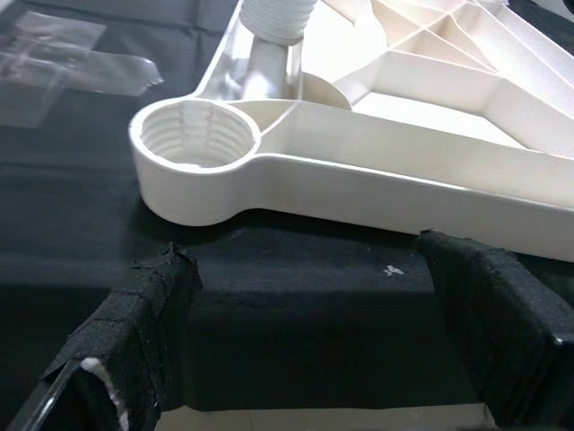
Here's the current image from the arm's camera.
- Which one is farther, camera-wise: the spot at pixel (x=378, y=75) or the spot at pixel (x=255, y=191)?
- the spot at pixel (x=378, y=75)
- Which one is farther, camera-wise: the spot at pixel (x=557, y=327) or the spot at pixel (x=468, y=259)?
- the spot at pixel (x=468, y=259)
- Which one is farther, camera-wise: the spot at pixel (x=76, y=75) or the spot at pixel (x=477, y=67)?
- the spot at pixel (x=477, y=67)
- If you measured straight from the spot at pixel (x=378, y=75) to the spot at pixel (x=255, y=191) with a ruler, what would you get?
- 19.1 cm
- What's the distance from my viewpoint to the spot at pixel (x=480, y=245)?
- 8.5 cm
- how far apart the spot at pixel (x=480, y=245) and the spot at pixel (x=477, y=67)
- 31.3 cm
- How distant is the spot at pixel (x=557, y=327) from the spot at pixel (x=468, y=259)?
- 2.4 cm
